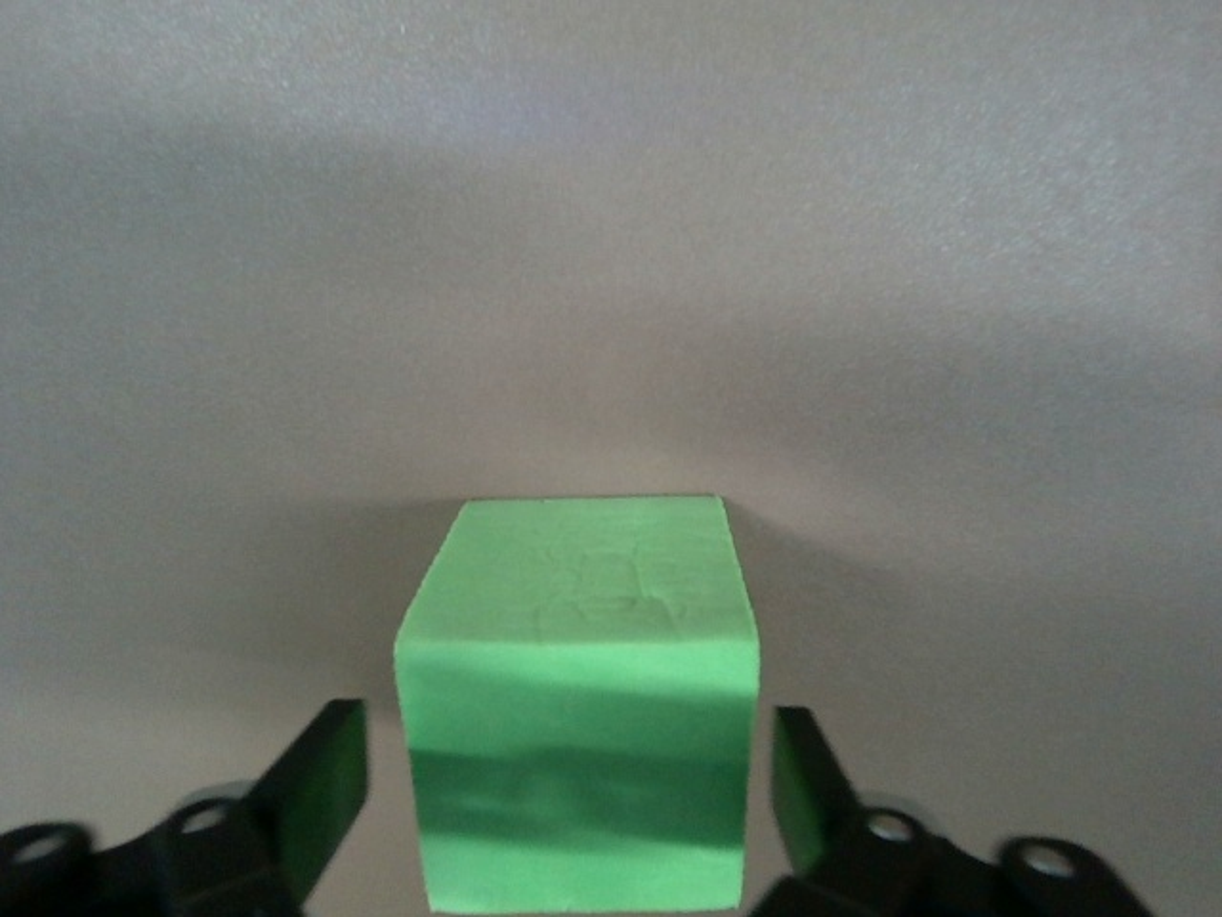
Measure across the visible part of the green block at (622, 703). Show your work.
Real size ≈ 5.7 cm
Edges: (402, 707), (755, 702)
Size in the image = sqrt((755 - 402)^2 + (707 - 702)^2) = 353 px
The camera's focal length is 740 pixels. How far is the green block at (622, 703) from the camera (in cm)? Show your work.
Depth = focal length * real size / size in the image = 740 * 5.7 / 353 = 11.9 cm
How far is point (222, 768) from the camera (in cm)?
20.4
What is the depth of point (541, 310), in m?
0.158
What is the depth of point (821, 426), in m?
0.164
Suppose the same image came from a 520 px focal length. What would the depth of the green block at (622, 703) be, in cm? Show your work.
Depth = focal length * real size / size in the image = 520 * 5.7 / 353 = 8.4 cm
